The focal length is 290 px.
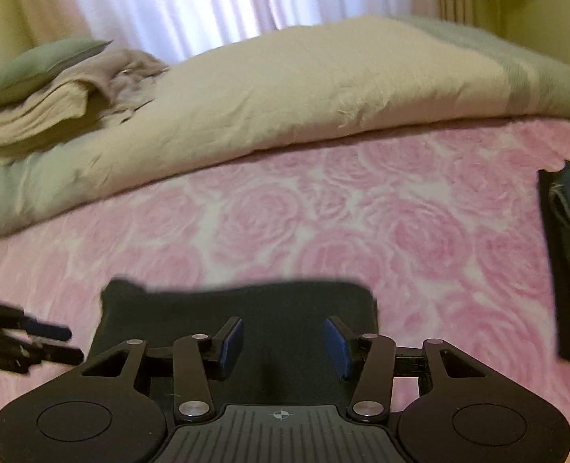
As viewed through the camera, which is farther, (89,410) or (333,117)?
(333,117)

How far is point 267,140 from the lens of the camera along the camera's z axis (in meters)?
0.444

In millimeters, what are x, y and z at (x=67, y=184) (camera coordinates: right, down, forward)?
(-455, -106, 497)

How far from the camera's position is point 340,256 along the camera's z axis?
0.321 metres

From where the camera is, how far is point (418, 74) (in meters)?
0.408

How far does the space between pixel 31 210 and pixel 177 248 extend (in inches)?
19.15

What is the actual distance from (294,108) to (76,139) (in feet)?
1.559

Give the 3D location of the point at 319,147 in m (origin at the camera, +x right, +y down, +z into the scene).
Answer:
(0.054, -0.133, 0.456)

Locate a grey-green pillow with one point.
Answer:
(35,64)

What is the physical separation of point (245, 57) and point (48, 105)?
0.451 meters

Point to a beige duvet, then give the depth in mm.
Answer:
(281, 92), 435 mm

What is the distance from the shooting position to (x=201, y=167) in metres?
0.484

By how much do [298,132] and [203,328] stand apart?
32.9cm

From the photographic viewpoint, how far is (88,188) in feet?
1.633

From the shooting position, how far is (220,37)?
45.00 inches

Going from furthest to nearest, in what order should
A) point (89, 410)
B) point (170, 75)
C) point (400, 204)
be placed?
point (170, 75)
point (400, 204)
point (89, 410)

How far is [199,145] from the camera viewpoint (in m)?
0.455

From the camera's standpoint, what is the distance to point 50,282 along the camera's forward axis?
1.270 ft

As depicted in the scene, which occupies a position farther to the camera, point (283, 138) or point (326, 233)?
point (283, 138)
